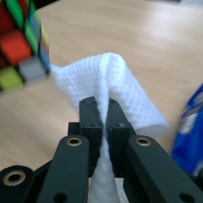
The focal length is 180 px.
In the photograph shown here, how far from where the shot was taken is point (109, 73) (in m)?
0.12

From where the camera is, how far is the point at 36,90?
0.26m

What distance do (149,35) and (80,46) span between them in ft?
0.41

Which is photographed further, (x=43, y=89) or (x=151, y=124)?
(x=43, y=89)

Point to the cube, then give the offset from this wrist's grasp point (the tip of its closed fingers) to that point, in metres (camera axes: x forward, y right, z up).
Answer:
(1, 41), offset (-0.010, -0.056, 0.042)

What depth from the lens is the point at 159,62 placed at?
28.7 centimetres

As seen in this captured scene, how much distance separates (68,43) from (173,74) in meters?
0.19

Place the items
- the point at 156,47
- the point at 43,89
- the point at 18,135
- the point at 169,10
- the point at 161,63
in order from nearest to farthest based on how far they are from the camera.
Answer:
the point at 18,135 → the point at 43,89 → the point at 161,63 → the point at 156,47 → the point at 169,10

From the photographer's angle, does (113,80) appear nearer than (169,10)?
Yes

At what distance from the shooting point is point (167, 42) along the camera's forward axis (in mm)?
323

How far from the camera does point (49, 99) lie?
0.24 metres

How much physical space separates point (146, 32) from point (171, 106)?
18.5 cm

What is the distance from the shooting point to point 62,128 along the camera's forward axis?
20.8 centimetres

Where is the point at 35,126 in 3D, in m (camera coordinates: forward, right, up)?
(0.212, -0.078, -0.030)

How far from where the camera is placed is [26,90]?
0.841 ft

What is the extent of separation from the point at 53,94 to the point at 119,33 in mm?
189

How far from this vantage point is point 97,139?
7.7 cm

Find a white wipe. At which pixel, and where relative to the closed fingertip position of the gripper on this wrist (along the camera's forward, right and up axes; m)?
(115, 79), offset (0.003, 0.011, 0.020)

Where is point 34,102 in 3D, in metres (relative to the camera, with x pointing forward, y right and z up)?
(0.238, -0.090, -0.002)
